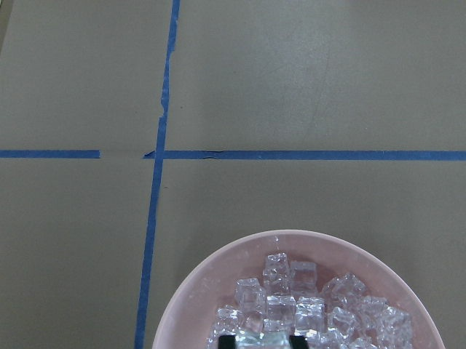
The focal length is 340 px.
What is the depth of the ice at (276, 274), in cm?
30.6
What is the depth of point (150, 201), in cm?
37.3
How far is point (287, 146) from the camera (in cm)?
36.9
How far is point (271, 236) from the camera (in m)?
0.252
